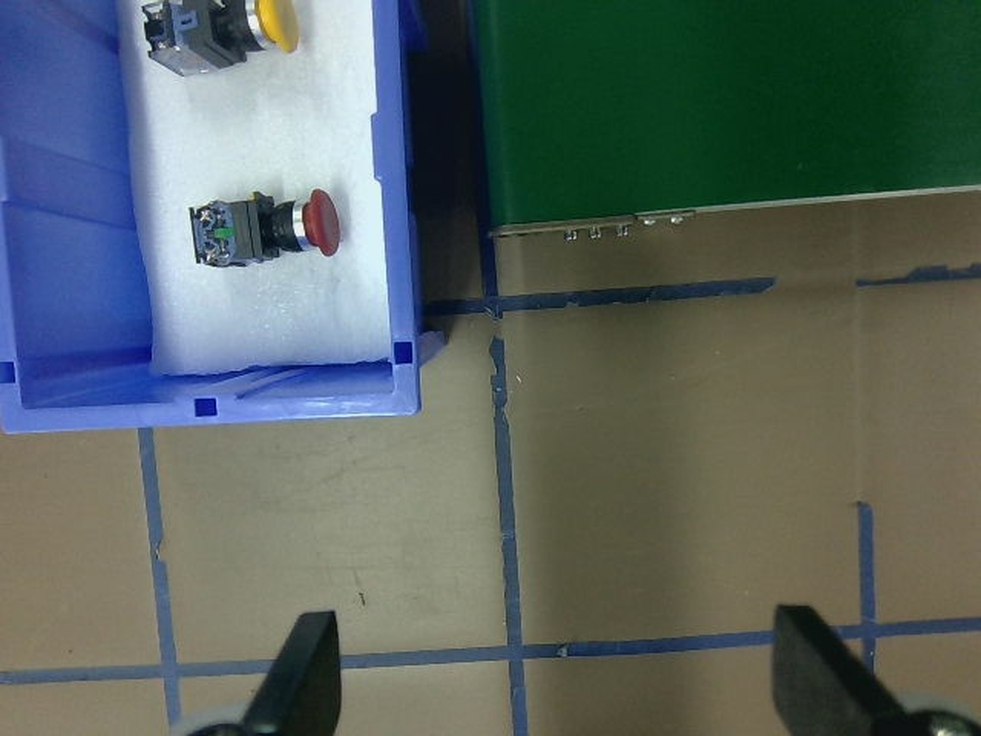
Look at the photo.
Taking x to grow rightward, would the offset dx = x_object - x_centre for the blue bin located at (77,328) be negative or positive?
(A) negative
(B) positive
A
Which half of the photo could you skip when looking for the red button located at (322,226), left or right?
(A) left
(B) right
B
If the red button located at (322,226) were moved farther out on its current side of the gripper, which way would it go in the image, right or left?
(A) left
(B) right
A
